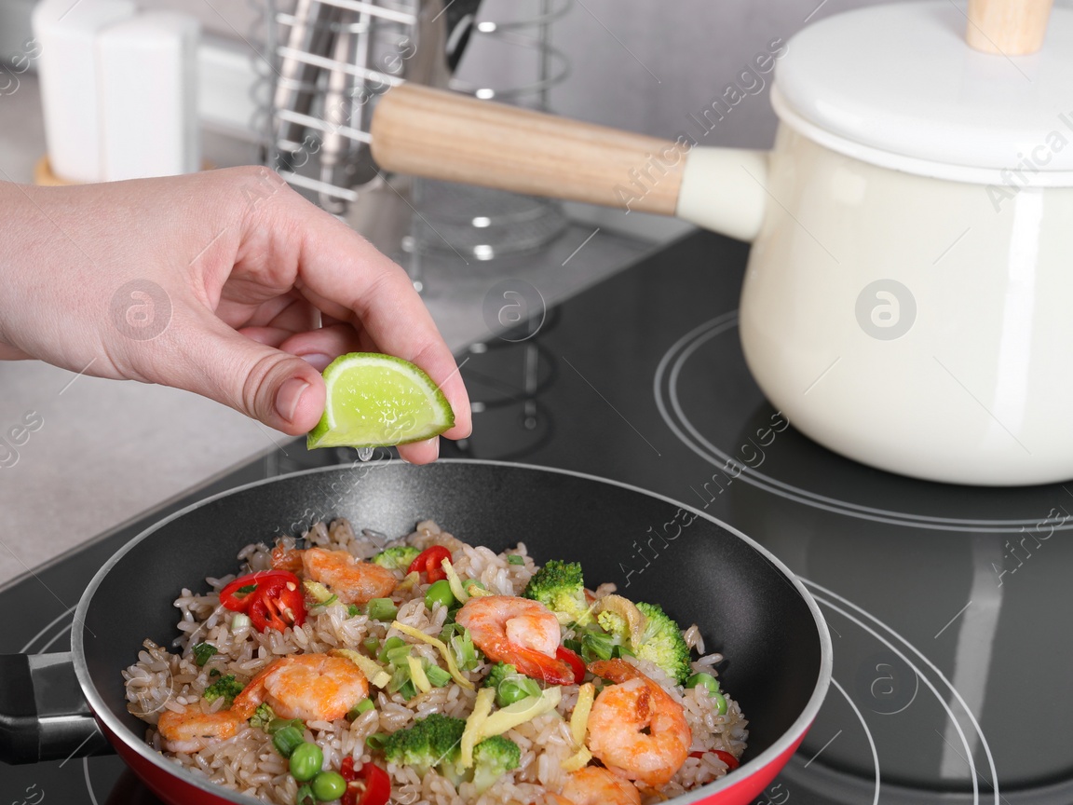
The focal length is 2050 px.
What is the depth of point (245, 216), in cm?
63.5
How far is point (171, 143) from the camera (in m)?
0.956
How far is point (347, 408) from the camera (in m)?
0.618
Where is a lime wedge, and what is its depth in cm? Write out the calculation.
Pixel: (379, 402)
Edge pixels: (324, 405), (451, 404)
Span in the image = sqrt((451 - 324)**2 + (405 - 404)**2) = 127 px
Actual span ~ 3.9 cm
Depth = focal length * actual span / span in the image = 2050 * 3.9 / 127 = 63.0 cm
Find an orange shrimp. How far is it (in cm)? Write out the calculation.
Pixel: (276, 690)
Edge pixels: (161, 733), (362, 673)
Span in the image = sqrt((362 - 161)**2 + (733 - 673)**2) = 210 px
Actual span ~ 6.0 cm
Depth = focal length * actual span / span in the image = 2050 * 6.0 / 210 = 58.6 cm
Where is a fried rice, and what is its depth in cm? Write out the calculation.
Pixel: (389, 707)
Edge pixels: (139, 658), (742, 743)
Span in the image = sqrt((742 - 139)**2 + (743 - 658)**2) = 609 px
Actual span ~ 17.7 cm
Depth = focal length * actual span / span in the image = 2050 * 17.7 / 609 = 59.6 cm
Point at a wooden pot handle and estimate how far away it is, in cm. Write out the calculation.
Pixel: (522, 149)
Edge pixels: (373, 122), (677, 179)
Span in the image = sqrt((677 - 373)**2 + (179 - 122)**2) = 309 px
Actual span ~ 11.3 cm
Depth = focal length * actual span / span in the image = 2050 * 11.3 / 309 = 75.0 cm
